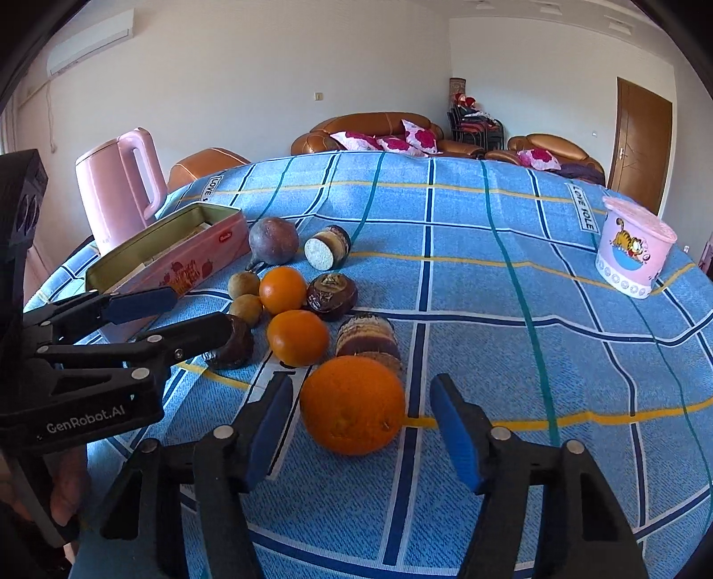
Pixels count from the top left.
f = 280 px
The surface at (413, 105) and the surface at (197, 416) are 3887 millimetres apart.
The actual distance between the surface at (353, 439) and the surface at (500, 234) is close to 271 millimetres.
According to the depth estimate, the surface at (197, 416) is 131 millimetres from the camera.
